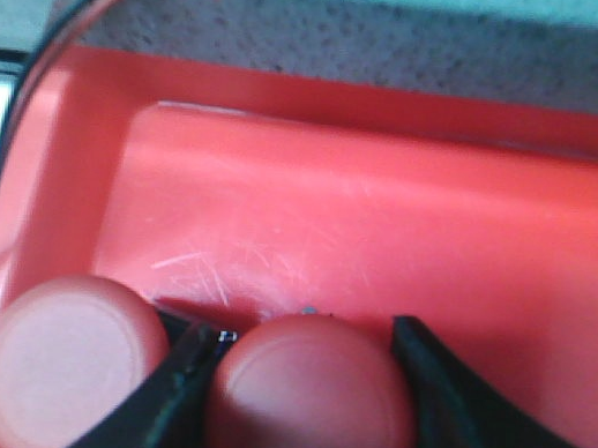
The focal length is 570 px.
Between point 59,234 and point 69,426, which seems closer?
point 69,426

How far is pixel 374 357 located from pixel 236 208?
0.11 m

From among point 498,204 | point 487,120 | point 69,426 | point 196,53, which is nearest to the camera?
point 69,426

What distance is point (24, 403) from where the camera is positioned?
11.1cm

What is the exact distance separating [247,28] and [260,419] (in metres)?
0.08

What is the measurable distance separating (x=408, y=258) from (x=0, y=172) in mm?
129

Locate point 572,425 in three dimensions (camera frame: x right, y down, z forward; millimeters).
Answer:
(83, 61, 177)

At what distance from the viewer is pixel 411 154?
0.20 m

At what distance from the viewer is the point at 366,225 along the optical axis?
0.633 feet

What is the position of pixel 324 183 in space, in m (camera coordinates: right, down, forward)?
(0.009, -0.014, 0.197)

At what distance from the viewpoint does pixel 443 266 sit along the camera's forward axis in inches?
7.43

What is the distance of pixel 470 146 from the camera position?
7.64 inches

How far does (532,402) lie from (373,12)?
131 millimetres

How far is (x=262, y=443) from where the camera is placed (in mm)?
92

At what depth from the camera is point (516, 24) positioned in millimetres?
111

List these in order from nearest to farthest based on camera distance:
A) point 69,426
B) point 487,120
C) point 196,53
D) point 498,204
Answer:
point 69,426, point 196,53, point 487,120, point 498,204

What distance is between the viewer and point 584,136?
172mm

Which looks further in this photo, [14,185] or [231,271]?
[231,271]

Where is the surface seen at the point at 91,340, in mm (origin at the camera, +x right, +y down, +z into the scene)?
(-40, 22, 112)

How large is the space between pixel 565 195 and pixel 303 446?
14.0cm

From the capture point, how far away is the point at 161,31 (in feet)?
0.45

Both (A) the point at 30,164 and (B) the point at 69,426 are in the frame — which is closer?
(B) the point at 69,426
